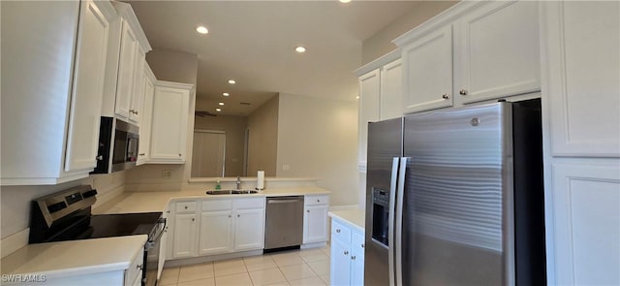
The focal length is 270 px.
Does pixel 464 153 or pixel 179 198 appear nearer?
pixel 464 153

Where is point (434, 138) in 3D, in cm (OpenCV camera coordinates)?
(59, -2, 126)

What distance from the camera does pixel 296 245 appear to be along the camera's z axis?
3.87 m

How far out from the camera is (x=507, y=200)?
3.30ft

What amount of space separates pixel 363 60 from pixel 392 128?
77.3 inches

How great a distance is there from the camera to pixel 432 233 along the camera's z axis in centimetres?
122

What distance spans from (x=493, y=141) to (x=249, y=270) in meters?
2.99

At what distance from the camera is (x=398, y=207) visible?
1330 mm

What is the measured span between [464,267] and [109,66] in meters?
2.25

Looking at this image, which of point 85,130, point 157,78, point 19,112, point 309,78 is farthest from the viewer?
point 309,78

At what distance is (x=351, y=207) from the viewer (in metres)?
6.57

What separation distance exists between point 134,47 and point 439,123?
226 cm

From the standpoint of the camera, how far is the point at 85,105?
1.39m

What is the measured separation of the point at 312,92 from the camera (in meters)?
5.84

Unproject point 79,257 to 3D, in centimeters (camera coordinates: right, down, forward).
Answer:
(-116, 58, 134)

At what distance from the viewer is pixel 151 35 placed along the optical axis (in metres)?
3.19

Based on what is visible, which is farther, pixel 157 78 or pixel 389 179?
pixel 157 78

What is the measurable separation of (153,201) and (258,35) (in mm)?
2188

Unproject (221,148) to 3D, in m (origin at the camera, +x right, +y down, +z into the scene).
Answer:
(-2.85, 0.19, 8.55)

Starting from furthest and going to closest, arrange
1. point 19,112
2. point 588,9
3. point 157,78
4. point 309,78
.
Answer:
point 309,78 → point 157,78 → point 19,112 → point 588,9

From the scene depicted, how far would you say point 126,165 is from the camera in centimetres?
212

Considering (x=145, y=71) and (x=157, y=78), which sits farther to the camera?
(x=157, y=78)

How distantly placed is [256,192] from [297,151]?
230cm
